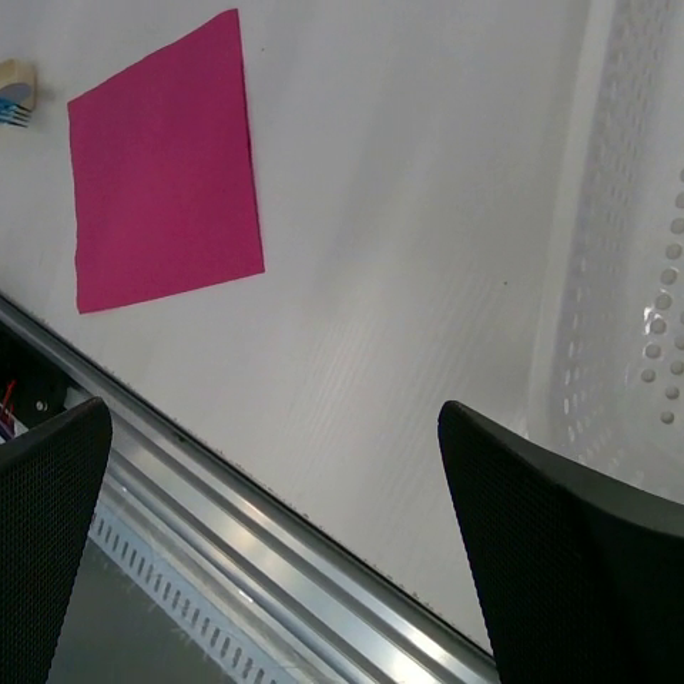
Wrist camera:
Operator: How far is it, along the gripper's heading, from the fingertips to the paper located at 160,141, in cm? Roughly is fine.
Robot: 33 cm
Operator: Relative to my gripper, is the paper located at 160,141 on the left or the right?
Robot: left
